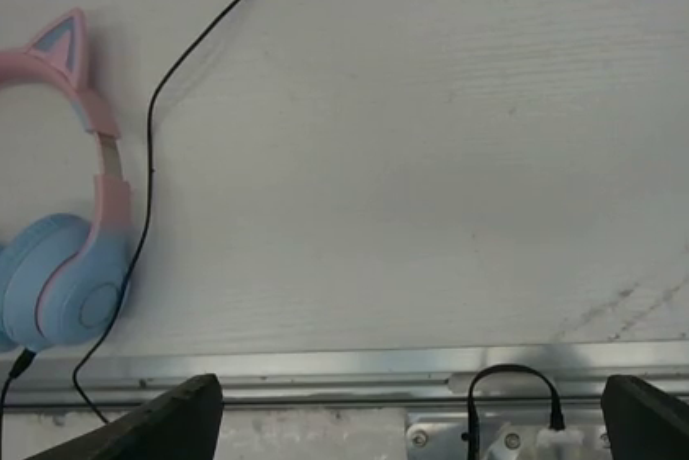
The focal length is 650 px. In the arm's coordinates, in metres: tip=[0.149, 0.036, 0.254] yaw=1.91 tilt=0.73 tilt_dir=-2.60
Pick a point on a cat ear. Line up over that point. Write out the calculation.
Cat ear: pixel (61, 45)
Going straight down, the gripper lands at: (489, 263)
Error right in the picture ≈ -0.275 m
Error up in the picture ≈ 0.144 m
Picture right, in the arm's axes = (cos(yaw), sin(yaw)) = (cos(1.91), sin(1.91)) = (-0.333, 0.943)
Picture up, in the arm's axes = (-sin(yaw), cos(yaw)) = (-0.943, -0.333)
Move = error right * picture right + error up * picture up = -0.275 * (-0.333, 0.943) + 0.144 * (-0.943, -0.333) = (-0.044, -0.307) m
Goal = tip + move = (0.149, 0.036) + (-0.044, -0.307) = (0.105, -0.271) m
Length of the move = sqrt((-0.044)^2 + (-0.307)^2) = 0.310 m
Lined up before the move (within 0.02 m)? 0.310 >= 0.02, so no
